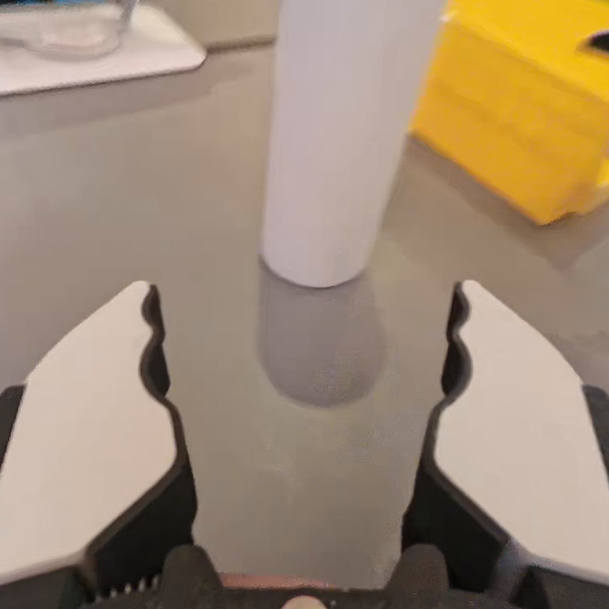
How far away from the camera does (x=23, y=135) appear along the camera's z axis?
358 millimetres

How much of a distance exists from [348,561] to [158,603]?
159 mm

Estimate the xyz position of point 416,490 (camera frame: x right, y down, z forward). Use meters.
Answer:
(0.019, 0.031, 0.074)

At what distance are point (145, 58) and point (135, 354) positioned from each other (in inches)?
18.21

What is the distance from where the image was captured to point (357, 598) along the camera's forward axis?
0.051 metres

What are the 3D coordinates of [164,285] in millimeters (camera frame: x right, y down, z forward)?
(-85, -11, 275)

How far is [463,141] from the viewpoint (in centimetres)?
38.5

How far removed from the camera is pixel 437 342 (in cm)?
27.0

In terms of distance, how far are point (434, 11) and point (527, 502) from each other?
18.3cm

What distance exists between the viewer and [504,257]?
0.330 metres

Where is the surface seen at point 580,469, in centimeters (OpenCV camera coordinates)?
(4.3, 2.6, 6.9)

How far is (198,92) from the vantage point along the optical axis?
1.436ft

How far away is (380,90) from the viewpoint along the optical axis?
7.64 inches

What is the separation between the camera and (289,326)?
0.266 metres

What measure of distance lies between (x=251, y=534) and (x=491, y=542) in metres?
0.151

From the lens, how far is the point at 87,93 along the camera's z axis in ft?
1.349
